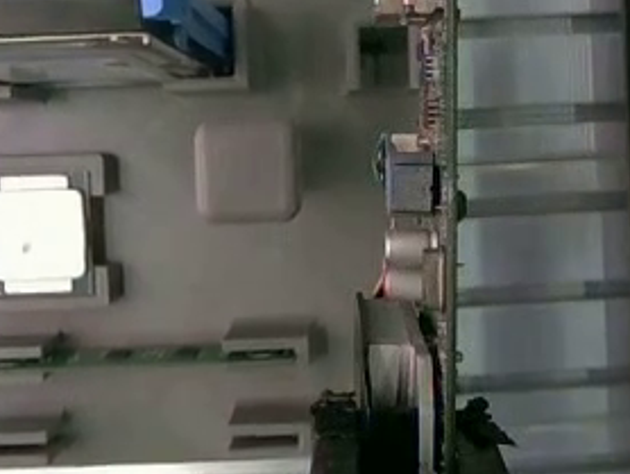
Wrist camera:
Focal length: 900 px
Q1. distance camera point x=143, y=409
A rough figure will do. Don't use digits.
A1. Forty centimetres

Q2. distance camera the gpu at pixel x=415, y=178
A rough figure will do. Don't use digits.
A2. Fifteen centimetres

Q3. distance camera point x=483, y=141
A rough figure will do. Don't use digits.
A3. Forty centimetres

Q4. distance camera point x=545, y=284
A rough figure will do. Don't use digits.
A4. Forty centimetres

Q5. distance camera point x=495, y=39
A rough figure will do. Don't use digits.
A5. Thirty-nine centimetres

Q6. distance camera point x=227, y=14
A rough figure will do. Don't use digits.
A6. Thirty-five centimetres

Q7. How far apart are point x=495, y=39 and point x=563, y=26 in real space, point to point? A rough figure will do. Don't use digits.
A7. Three centimetres

